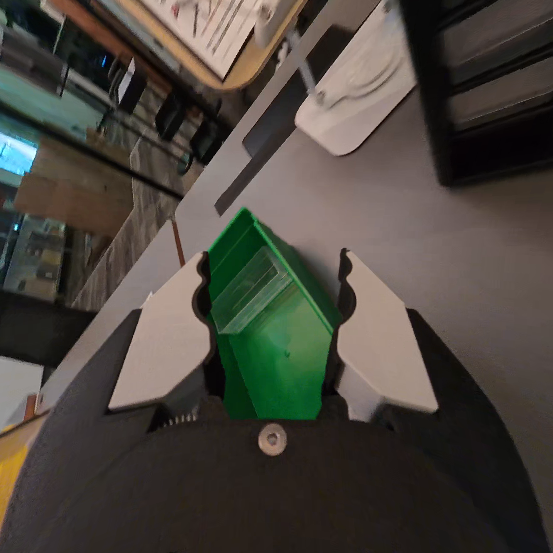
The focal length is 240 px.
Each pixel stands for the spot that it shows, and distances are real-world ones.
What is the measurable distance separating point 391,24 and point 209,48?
275 millimetres

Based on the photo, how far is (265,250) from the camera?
34.8cm

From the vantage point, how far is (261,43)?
0.229 metres

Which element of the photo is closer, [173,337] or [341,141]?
[173,337]

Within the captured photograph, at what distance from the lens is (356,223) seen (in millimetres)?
305

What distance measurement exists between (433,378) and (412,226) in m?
0.238

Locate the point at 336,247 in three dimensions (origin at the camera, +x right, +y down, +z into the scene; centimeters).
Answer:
(8.0, -3.9, 31.5)

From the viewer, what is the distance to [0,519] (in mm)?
761

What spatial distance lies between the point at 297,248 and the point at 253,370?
0.642ft

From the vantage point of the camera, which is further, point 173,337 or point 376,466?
point 173,337

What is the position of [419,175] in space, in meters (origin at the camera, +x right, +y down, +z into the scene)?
(0.163, -0.115, 0.269)

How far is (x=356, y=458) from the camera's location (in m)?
0.047

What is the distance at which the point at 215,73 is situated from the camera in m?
0.243

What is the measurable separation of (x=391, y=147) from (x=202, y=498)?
362mm

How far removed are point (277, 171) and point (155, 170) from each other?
303.4 cm

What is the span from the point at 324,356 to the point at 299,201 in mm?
234

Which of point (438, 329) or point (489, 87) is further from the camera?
point (438, 329)

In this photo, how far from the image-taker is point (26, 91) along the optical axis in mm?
3178

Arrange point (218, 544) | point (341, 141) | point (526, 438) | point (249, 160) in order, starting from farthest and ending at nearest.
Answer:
point (249, 160)
point (341, 141)
point (526, 438)
point (218, 544)

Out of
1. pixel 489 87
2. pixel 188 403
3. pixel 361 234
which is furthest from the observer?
pixel 361 234

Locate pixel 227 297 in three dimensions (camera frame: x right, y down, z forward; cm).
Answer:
(-8.1, 3.5, 39.0)

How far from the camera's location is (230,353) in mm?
381

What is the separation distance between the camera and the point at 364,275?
10.7 cm
